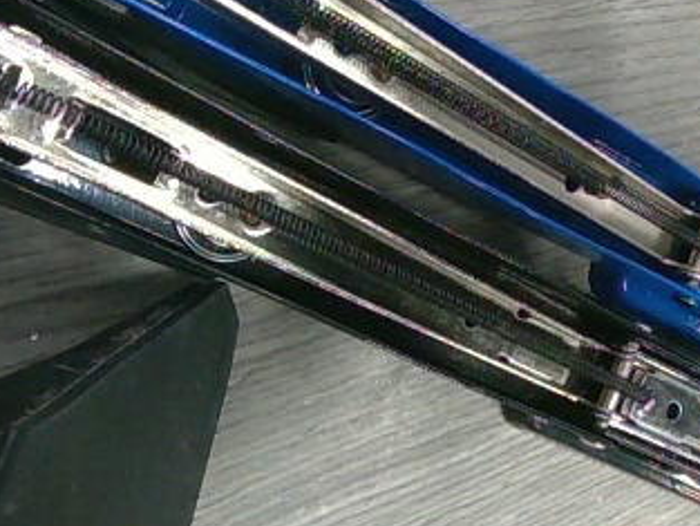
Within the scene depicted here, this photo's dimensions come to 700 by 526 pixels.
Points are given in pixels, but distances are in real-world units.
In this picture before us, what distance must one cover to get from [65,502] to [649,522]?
0.16m

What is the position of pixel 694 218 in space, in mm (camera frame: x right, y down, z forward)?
(70, -9, 171)

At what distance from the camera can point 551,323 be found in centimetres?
16.2

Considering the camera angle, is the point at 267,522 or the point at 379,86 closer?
the point at 379,86

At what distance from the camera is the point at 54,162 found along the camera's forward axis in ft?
0.40

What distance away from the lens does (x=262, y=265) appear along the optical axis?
0.14 meters

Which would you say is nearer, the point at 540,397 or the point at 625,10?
the point at 540,397

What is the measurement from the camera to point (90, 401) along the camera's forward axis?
102 mm

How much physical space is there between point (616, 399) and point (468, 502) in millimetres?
42

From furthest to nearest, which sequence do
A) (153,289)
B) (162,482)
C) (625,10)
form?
(625,10) > (153,289) > (162,482)

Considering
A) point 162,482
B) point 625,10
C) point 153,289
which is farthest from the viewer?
point 625,10

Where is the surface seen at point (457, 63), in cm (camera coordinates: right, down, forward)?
(1.8, -3.3, 14.2)

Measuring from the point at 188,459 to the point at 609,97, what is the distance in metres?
0.12

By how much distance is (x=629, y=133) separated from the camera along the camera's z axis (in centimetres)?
15.7

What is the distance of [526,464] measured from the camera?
7.67 inches

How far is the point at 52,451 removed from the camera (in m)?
0.10

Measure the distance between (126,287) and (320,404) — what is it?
0.04 meters

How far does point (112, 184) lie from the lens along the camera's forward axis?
0.13 metres

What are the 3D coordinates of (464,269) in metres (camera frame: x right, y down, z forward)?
(0.020, 0.001, 0.153)

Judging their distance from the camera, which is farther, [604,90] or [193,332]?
[604,90]

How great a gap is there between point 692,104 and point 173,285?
0.413 ft

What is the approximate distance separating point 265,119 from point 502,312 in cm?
5.4

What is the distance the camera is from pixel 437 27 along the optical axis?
0.453ft
